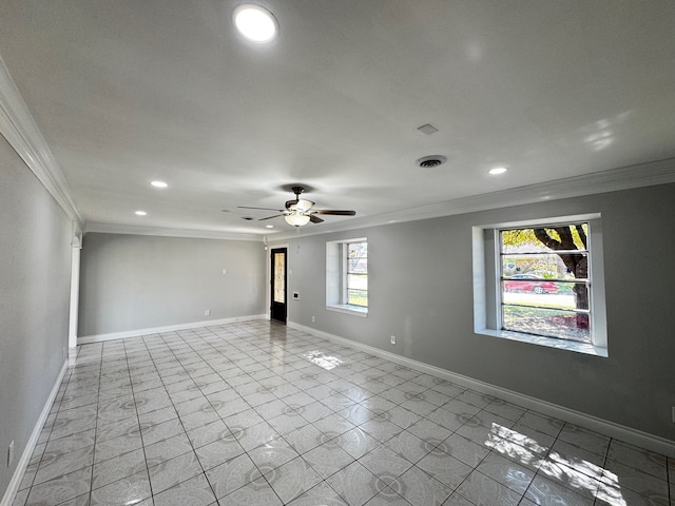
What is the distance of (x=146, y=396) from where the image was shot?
3.33m

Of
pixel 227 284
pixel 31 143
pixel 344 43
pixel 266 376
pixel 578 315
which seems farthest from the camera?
pixel 227 284

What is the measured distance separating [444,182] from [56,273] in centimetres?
459

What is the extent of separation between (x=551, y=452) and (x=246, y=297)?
697 cm

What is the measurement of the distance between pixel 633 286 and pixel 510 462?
6.26ft

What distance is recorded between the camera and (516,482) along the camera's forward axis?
80.0 inches

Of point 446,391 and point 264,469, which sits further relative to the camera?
point 446,391

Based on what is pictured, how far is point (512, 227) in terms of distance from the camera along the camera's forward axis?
3.54 meters

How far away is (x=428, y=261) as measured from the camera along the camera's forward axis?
13.5 feet

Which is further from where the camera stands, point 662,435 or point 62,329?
point 62,329

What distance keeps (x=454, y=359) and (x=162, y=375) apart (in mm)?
4095

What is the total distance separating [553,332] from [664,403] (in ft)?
3.22

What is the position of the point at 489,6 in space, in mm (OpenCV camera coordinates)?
(525, -848, 958)

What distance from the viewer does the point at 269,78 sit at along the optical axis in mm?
1311

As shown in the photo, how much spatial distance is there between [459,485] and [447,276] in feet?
7.86

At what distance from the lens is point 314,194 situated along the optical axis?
134 inches

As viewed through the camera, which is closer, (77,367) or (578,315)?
(578,315)

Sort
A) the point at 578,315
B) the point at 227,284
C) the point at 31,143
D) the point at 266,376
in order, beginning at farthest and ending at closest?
the point at 227,284
the point at 266,376
the point at 578,315
the point at 31,143

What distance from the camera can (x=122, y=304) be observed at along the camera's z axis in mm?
5980

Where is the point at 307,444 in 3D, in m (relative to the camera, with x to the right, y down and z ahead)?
(-0.26, 1.68, 2.44)

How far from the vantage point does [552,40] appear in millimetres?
1097

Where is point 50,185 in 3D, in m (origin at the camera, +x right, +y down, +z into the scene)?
(-2.74, -0.65, 2.65)

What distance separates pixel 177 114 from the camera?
1.63 meters
